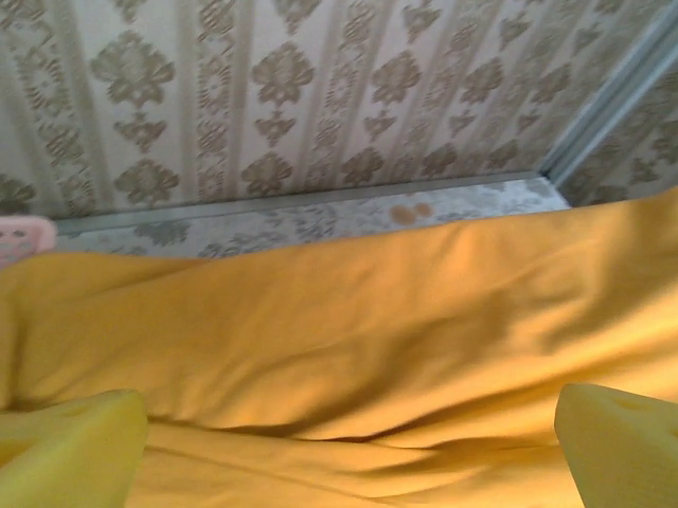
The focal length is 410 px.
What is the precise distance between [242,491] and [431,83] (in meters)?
0.481

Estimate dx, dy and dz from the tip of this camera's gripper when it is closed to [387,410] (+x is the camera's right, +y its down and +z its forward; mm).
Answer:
(23, 53, 138)

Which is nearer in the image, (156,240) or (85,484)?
(85,484)

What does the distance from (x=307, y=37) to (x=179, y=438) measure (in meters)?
0.368

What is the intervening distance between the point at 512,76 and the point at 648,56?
0.795ft

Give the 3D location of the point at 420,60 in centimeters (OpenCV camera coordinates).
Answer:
(9.1, -22.7, 48.1)

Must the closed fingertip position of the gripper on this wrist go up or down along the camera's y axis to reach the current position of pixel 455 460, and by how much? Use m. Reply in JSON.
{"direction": "down", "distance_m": 0.083}

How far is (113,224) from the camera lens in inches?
17.87

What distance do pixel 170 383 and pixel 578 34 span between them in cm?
63.8

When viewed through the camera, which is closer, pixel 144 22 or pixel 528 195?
pixel 144 22

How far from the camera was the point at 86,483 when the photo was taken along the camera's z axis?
0.075 meters

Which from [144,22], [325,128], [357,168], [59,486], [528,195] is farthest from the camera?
[528,195]

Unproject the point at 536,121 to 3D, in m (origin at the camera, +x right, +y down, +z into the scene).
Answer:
(0.318, -0.219, 0.672)

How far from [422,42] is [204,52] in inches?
9.37

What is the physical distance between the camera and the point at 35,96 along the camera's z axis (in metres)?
0.352

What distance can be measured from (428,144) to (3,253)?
0.516 meters

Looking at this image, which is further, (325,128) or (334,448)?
(325,128)

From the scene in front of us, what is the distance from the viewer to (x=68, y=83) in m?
0.353

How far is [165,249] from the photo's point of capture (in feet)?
1.472

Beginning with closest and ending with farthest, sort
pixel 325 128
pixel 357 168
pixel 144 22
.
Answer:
1. pixel 144 22
2. pixel 325 128
3. pixel 357 168

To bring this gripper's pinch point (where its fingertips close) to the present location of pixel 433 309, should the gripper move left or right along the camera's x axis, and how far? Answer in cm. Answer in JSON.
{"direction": "right", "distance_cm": 5.4}

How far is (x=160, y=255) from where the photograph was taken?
0.442m

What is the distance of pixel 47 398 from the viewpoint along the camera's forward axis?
24.0cm

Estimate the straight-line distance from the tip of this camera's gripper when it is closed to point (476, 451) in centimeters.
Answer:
18.0

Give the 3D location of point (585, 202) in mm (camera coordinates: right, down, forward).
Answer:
(452, -97, 762)

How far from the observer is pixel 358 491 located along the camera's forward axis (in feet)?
0.754

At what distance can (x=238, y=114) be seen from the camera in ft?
1.458
